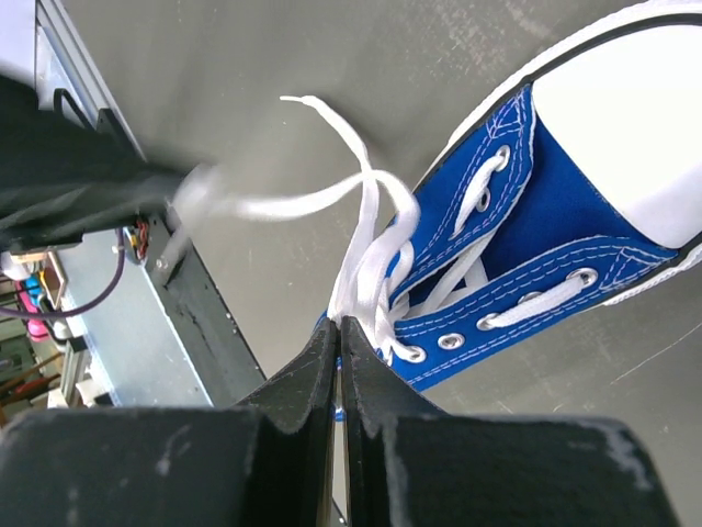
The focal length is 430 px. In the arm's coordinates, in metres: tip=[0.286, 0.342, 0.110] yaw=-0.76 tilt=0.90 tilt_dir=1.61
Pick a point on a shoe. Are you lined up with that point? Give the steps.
Shoe: pixel (556, 208)
Going straight down, the gripper lands at: (385, 304)
Error right in the picture ≈ 0.050 m
Error up in the picture ≈ 0.040 m
Picture right, in the arm's axes = (cos(yaw), sin(yaw)) = (cos(-0.76), sin(-0.76)) = (0.725, -0.689)
Picture up, in the arm's axes = (-sin(yaw), cos(yaw)) = (0.689, 0.725)
Move = error right × picture right + error up × picture up = 0.050 × (0.725, -0.689) + 0.040 × (0.689, 0.725) = (0.064, -0.005) m
New position = tip + move = (0.286, 0.342) + (0.064, -0.005) = (0.350, 0.337) m
Length of the move = √(0.064² + (-0.005)²) = 0.064 m
Lined up (within 0.02 m)? 0.064 ≥ 0.02, so no
